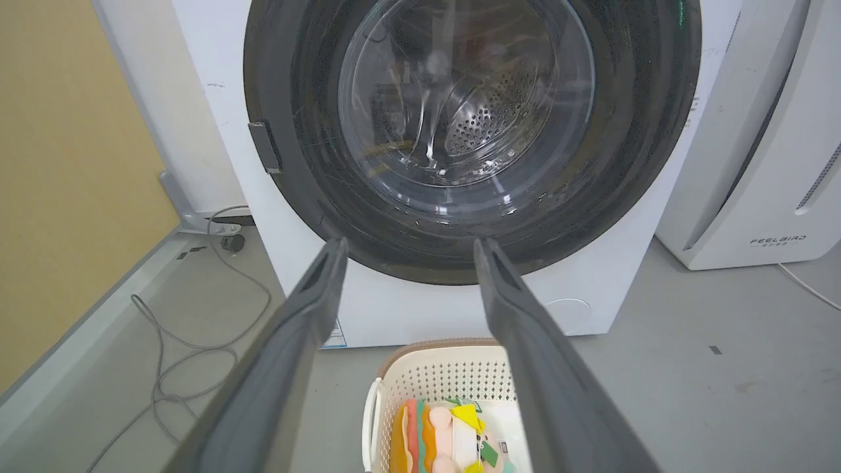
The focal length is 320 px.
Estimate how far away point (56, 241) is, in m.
0.654
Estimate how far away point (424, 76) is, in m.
0.393
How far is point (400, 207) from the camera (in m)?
0.465
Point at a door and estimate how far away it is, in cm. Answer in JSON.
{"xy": [295, 98], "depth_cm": 35.1}
